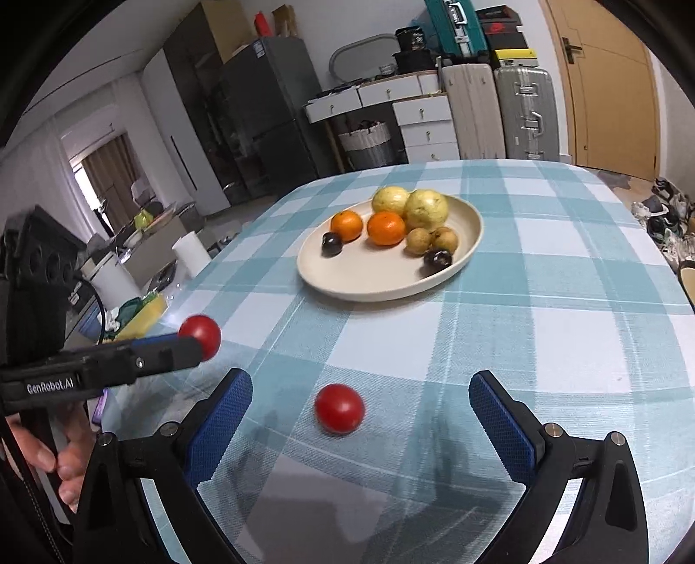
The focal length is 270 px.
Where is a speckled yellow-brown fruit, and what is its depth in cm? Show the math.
Pixel: (418, 239)
Edge pixels: (418, 227), (418, 255)
Span in the image = 255 - 227 = 28 px
Physical span ≈ 2.9 cm
Distance from the camera = focal length · physical span / span in the image = 270 · 2.9 / 28 = 28.0 cm
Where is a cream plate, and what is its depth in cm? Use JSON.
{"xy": [365, 273], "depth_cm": 28.3}
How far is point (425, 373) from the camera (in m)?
0.180
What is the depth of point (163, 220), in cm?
101.0
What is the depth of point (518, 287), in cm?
20.9
